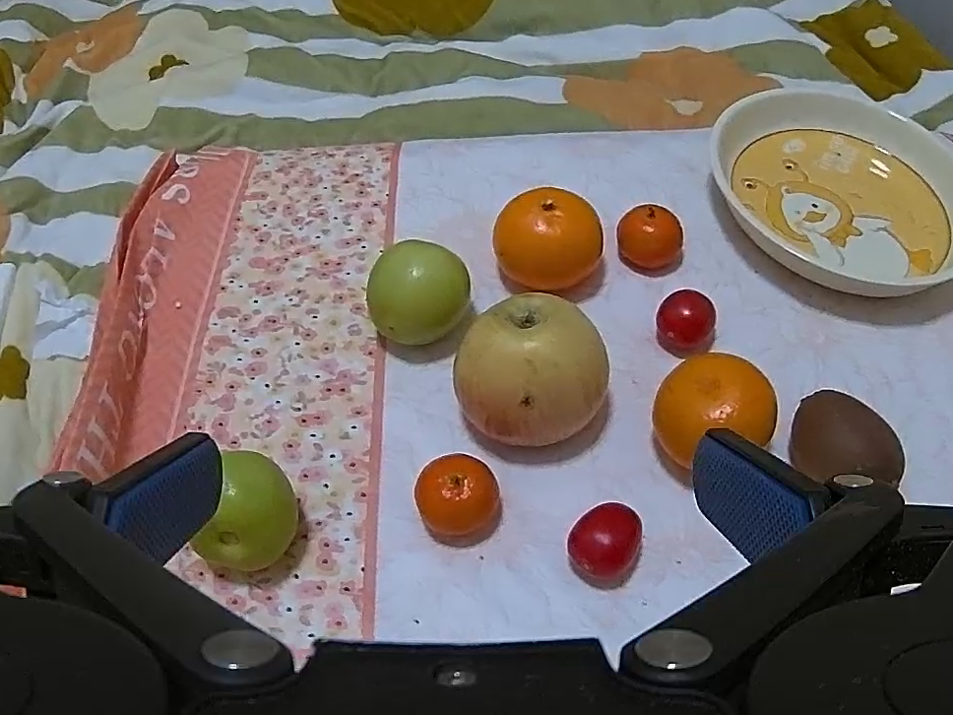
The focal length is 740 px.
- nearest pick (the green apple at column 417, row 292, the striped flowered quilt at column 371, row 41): green apple
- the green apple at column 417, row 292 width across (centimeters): 5
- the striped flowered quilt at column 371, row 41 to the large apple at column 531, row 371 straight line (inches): 31
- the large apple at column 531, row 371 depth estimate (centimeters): 32
